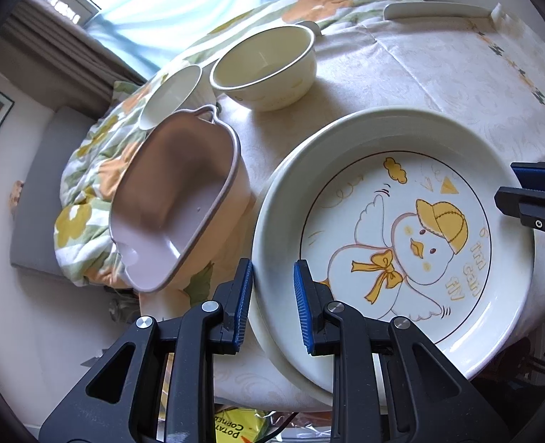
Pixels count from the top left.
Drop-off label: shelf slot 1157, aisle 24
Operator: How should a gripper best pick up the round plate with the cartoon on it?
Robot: Grip its rim gently, keeping it level
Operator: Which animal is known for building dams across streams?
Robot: The beaver
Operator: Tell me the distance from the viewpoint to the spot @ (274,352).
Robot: 9.4 centimetres
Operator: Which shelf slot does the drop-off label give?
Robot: Shelf slot 1157
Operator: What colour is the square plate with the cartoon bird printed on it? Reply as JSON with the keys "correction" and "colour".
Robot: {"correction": "the plate is round, not square", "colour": "white"}
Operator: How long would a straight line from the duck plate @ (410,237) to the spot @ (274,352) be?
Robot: 9.8 centimetres
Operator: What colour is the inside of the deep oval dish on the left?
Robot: The inside of the oval dish is a dusty pinkish brown.
